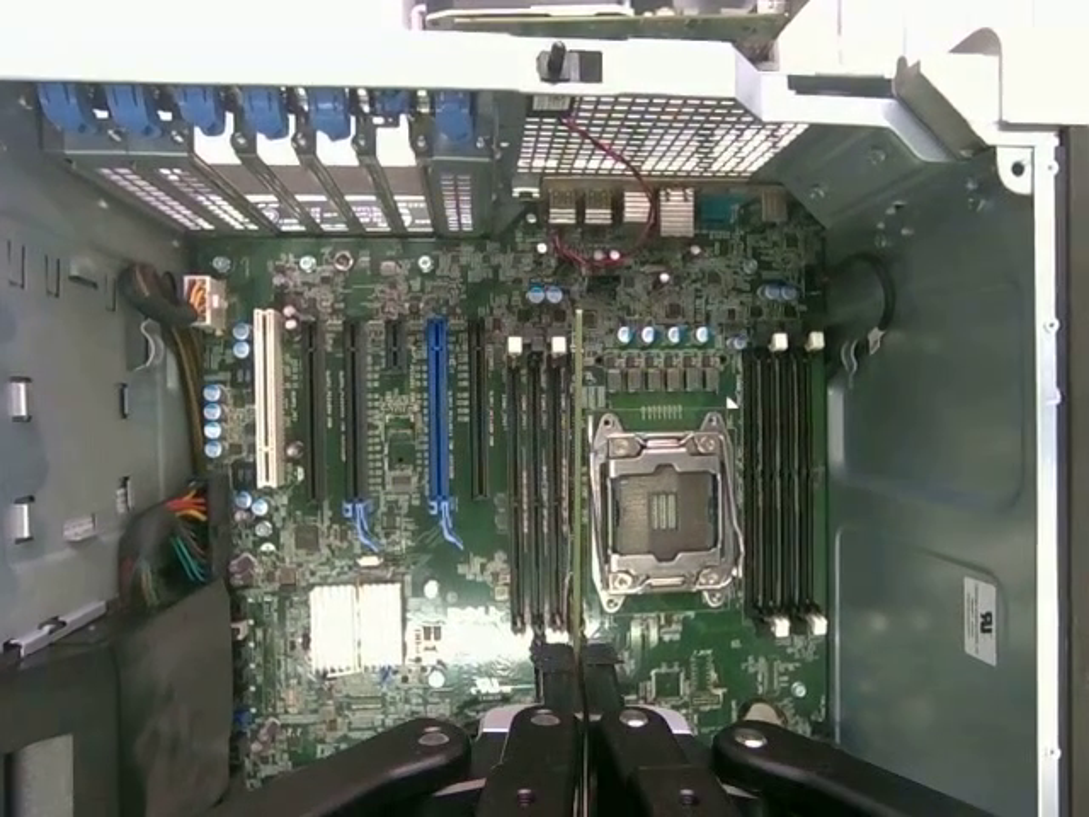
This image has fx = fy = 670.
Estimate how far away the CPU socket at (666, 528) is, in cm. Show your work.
True size: about 8.2 cm
Endpoints: (663, 433), (668, 591)
Apparent size = sqrt((668 - 663)^2 + (591 - 433)^2) = 158 px
Distance from the camera = focal length * true size / apparent size = 670 * 8.2 / 158 = 34.8 cm
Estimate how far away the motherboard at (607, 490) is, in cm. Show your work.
True size: about 30.3 cm
Endpoints: (235, 511), (823, 478)
Apparent size = sqrt((823 - 235)^2 + (511 - 478)^2) = 589 px
Distance from the camera = focal length * true size / apparent size = 670 * 30.3 / 589 = 34.5 cm
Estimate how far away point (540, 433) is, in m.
0.34
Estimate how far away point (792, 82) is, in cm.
22.2
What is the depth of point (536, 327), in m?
0.35
